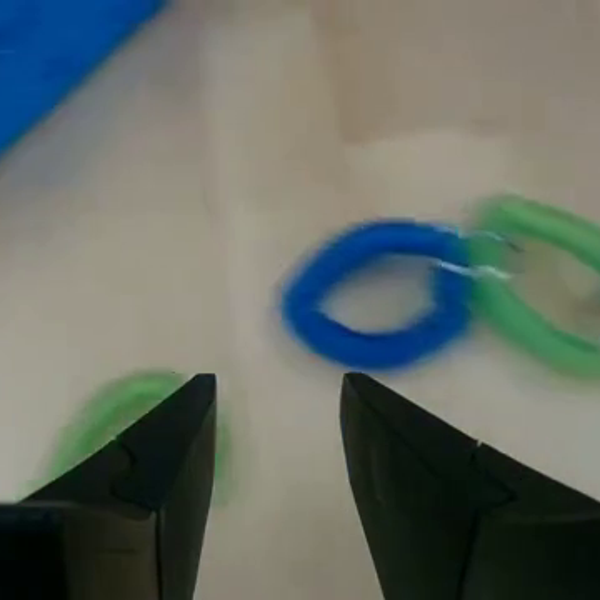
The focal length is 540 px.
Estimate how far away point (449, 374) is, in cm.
14.9
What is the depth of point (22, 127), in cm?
22.7
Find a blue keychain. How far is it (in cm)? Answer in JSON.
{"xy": [389, 349], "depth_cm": 15.1}
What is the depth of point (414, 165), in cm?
17.8
